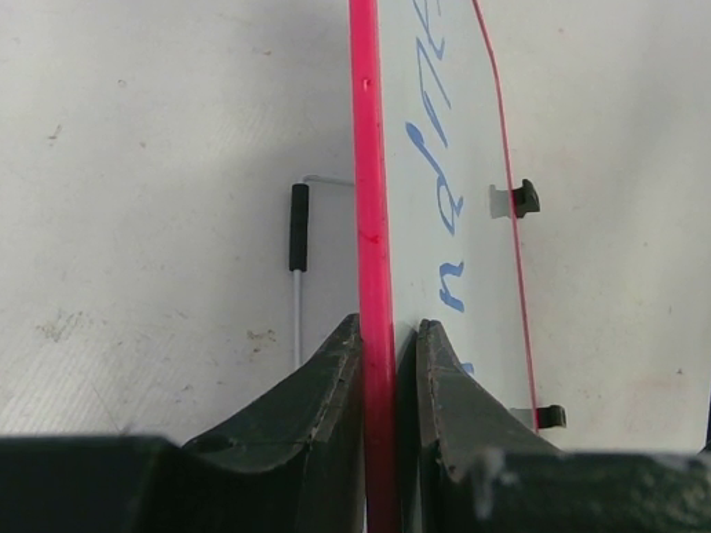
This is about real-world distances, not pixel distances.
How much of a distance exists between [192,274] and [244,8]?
0.593 ft

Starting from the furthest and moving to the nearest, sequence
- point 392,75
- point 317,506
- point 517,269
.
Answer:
point 517,269 > point 392,75 > point 317,506

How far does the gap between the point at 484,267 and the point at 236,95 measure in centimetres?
20.3

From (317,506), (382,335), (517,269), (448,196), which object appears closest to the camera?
(317,506)

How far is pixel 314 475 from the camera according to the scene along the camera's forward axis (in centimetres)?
6.9

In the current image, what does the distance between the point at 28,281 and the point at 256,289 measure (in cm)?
11.1

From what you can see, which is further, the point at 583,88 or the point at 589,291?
the point at 583,88

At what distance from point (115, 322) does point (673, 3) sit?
2.015 ft

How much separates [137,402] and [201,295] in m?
0.06

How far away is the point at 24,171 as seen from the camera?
0.32 m

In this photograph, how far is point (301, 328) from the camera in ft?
1.14

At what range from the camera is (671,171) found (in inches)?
20.26

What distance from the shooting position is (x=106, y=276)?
1.041 ft

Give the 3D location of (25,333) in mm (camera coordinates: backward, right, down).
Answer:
(-297, -155, 32)

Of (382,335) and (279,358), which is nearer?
(382,335)

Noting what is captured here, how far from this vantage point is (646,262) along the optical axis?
18.53 inches

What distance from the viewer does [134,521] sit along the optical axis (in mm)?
34

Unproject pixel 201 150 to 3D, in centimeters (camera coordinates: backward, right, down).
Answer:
(-35.4, -8.8, -6.7)

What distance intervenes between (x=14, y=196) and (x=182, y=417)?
0.454ft

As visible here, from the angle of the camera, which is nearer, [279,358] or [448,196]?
[448,196]

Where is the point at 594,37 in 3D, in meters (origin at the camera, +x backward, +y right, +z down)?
(-0.524, 0.219, -0.210)

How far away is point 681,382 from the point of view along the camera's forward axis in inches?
17.73

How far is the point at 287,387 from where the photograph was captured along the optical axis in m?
0.10
